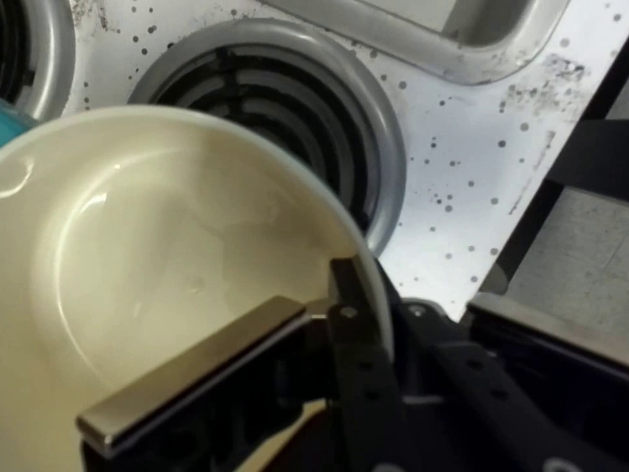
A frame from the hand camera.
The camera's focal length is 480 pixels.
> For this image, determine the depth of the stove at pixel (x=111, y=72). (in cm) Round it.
22 cm
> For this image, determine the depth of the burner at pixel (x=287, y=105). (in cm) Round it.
20 cm
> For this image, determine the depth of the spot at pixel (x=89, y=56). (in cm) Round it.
22 cm
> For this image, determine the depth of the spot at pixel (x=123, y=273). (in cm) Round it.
18 cm
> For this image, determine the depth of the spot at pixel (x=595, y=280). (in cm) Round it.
82 cm
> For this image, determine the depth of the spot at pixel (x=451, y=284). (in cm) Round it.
22 cm
